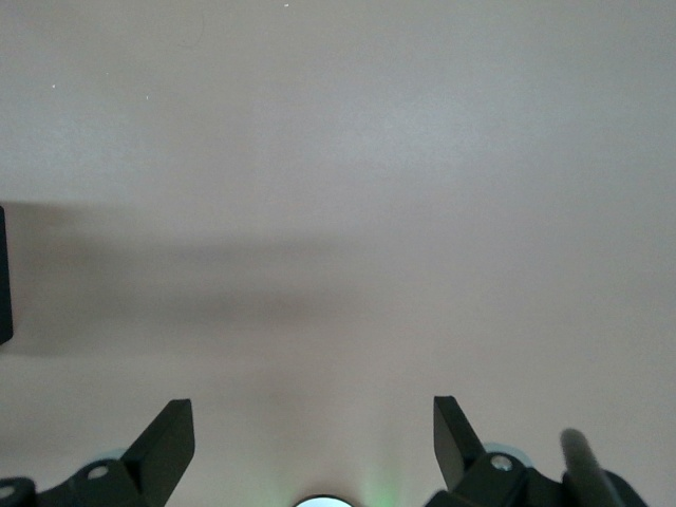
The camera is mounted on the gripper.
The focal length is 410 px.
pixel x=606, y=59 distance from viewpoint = 0.577 m.
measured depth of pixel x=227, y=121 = 0.603 m.
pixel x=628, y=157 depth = 0.602 m.
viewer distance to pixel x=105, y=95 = 0.599 m.
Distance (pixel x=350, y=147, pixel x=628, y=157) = 0.415 m.
